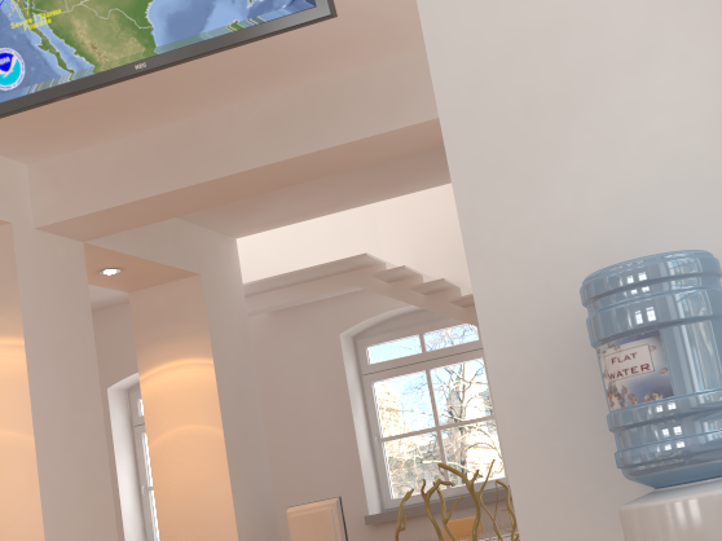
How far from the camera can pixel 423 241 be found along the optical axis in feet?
33.8

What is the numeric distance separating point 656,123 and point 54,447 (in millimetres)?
4510

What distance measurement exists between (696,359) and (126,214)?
15.8ft

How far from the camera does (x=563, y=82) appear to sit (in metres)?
3.42

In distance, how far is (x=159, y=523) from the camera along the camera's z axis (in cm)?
870

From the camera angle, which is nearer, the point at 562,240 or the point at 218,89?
the point at 562,240

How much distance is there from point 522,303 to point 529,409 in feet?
1.02

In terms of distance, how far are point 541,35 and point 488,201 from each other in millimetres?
536

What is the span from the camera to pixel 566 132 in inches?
134

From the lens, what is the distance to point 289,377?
10592 millimetres

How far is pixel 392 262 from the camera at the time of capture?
1039 centimetres

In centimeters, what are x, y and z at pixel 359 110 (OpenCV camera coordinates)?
(-1, -88, 635)

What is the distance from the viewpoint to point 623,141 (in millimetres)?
3329

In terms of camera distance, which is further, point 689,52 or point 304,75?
point 304,75

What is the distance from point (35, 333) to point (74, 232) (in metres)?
0.74

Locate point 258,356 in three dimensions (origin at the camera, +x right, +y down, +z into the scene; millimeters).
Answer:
(-937, 790, 10735)

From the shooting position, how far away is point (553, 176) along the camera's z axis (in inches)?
134

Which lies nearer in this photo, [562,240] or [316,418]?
[562,240]

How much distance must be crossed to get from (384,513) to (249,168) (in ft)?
14.6

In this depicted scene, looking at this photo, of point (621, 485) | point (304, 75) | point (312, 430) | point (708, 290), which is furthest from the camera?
point (312, 430)

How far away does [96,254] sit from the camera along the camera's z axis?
25.6 ft

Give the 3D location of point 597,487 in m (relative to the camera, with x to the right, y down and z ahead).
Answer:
(0.67, 0.61, 3.22)

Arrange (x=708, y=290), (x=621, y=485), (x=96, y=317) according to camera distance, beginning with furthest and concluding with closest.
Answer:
(x=96, y=317) → (x=621, y=485) → (x=708, y=290)
